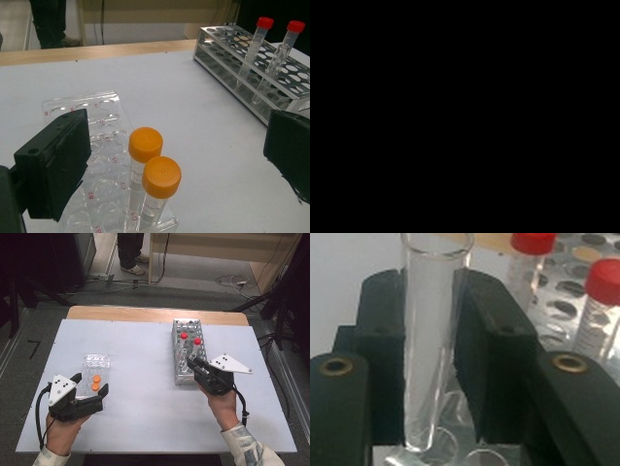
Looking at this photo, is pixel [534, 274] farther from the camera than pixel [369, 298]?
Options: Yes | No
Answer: Yes
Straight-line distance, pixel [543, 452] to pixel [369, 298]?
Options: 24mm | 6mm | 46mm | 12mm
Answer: 46mm
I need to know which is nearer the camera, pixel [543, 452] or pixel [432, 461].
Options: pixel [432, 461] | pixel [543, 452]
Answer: pixel [543, 452]
